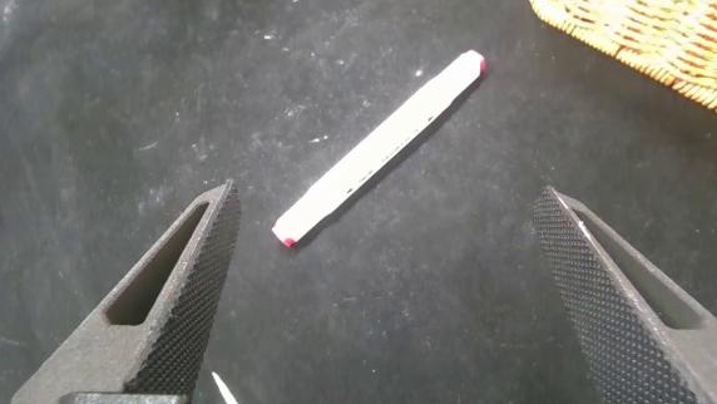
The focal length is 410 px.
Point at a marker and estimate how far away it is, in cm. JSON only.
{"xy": [430, 101], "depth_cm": 22.2}
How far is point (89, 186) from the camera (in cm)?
27.5
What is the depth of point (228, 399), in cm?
20.2
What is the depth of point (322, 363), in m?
0.198
